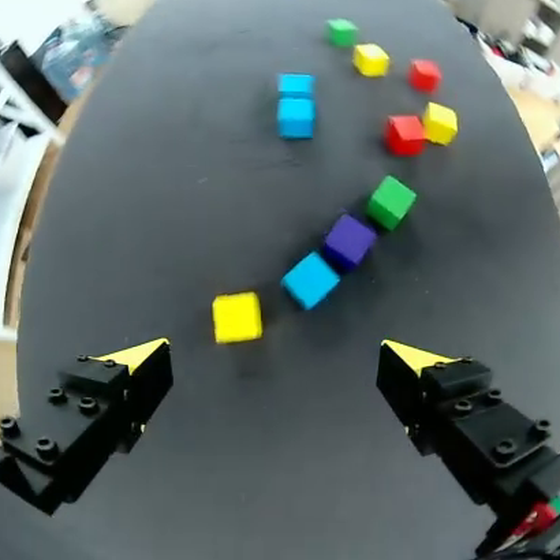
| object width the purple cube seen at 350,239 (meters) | 0.031 |
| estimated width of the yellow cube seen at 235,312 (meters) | 0.035 |
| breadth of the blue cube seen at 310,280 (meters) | 0.035 |
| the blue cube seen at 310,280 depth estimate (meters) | 0.207 |
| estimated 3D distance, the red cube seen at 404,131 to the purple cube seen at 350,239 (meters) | 0.129 |
